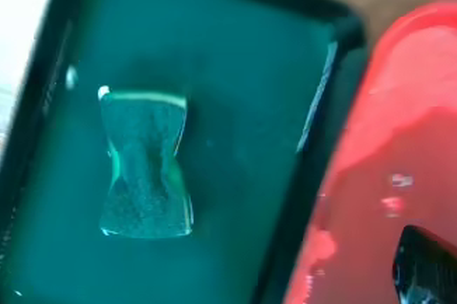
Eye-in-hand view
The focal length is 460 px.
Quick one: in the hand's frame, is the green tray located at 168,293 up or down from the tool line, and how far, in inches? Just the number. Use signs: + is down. 7.3
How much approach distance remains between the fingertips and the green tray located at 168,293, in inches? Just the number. 5.7
